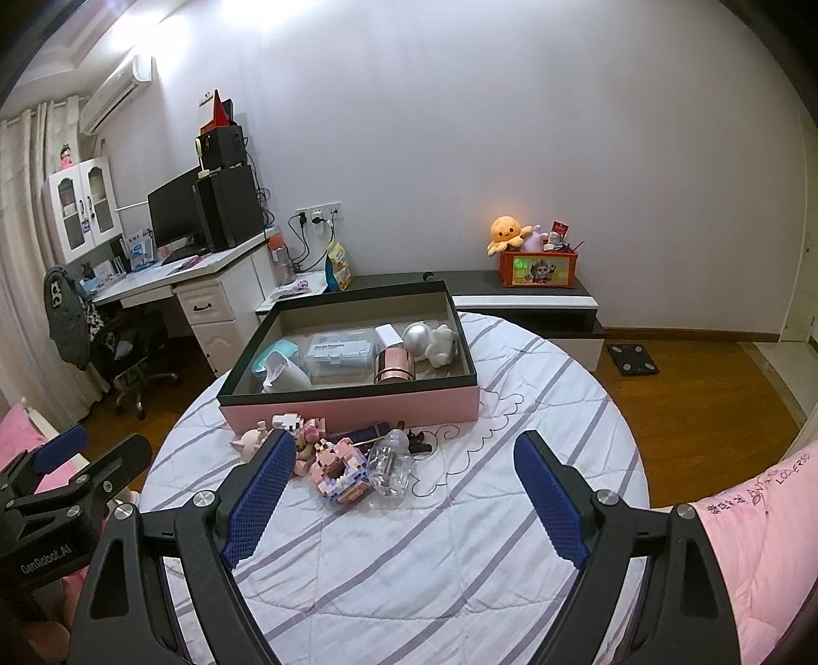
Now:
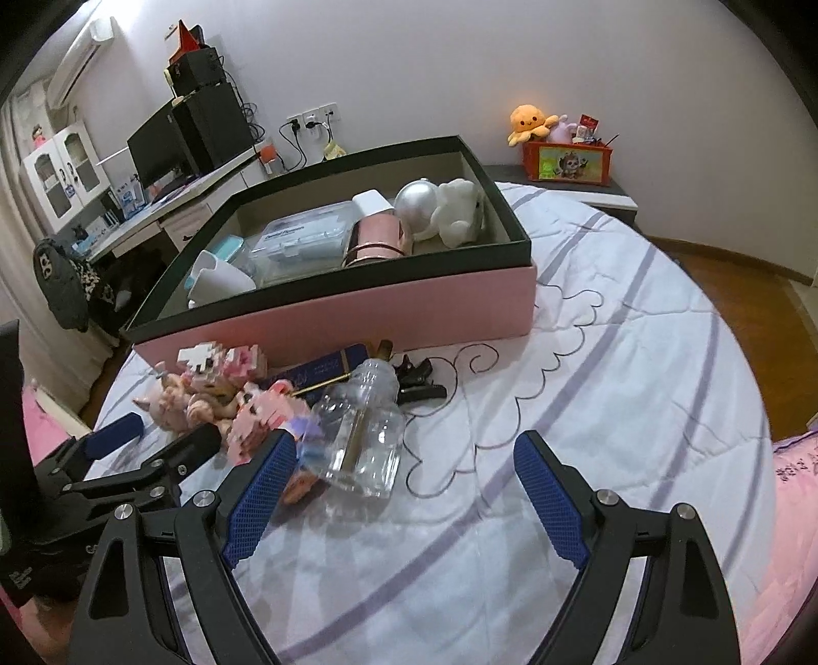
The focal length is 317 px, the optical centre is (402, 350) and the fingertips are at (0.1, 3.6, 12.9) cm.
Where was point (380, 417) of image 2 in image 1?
[399, 458]
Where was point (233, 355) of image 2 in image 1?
[313, 423]
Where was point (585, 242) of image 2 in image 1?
[520, 362]
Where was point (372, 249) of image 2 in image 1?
[393, 372]
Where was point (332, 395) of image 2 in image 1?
[378, 445]
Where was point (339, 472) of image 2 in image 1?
[380, 483]
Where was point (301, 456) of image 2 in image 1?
[361, 473]
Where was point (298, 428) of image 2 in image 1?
[360, 460]
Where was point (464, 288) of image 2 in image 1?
[442, 396]
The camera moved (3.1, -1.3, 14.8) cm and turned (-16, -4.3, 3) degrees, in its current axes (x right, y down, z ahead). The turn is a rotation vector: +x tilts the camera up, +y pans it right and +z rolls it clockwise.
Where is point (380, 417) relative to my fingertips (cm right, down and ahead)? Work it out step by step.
Same point in image 1: (399, 458)
Lens distortion: too large to triangulate
Depth by eye ≈ 13.0 cm
Right of the camera = (x − centre x) × depth / focal length = (380 − 402) × 13.0 / 317 = -0.9 cm
Down from the camera = (y − centre y) × depth / focal length = (417 − 350) × 13.0 / 317 = 2.7 cm
From the fingertips = (right, down, depth) − fingertips = (-0.9, 2.7, 13.0) − (0.1, 3.6, 12.9) = (-1.0, -0.9, 0.1) cm
Would closing now pinch that exact spot? yes
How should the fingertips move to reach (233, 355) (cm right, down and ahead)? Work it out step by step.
Same point in image 1: (313, 423)
Lens distortion: too large to triangulate
Depth by eye ≈ 15.9 cm
Right of the camera ≈ -9.5 cm
Down from the camera ≈ 0.3 cm
From the fingertips = (right, down, depth) − fingertips = (-9.5, 0.3, 15.9) − (0.1, 3.6, 12.9) = (-9.6, -3.3, 3.0) cm
Would closing now pinch that exact spot? no
